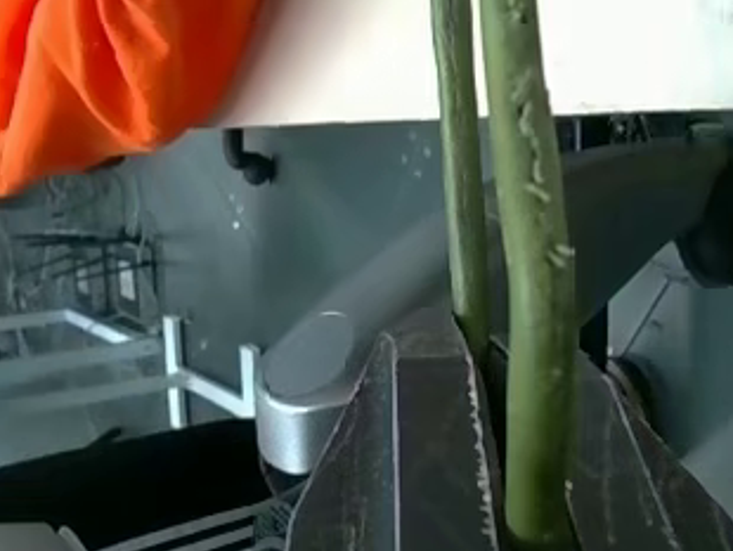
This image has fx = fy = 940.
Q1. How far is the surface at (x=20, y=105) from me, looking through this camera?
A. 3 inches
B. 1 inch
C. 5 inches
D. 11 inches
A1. D

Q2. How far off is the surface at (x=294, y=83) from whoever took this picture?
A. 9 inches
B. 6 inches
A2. A

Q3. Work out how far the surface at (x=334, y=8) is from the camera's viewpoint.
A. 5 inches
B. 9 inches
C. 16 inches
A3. B

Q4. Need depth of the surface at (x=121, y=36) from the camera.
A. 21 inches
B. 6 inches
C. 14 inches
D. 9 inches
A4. D

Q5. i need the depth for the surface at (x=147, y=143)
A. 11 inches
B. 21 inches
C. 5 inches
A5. A

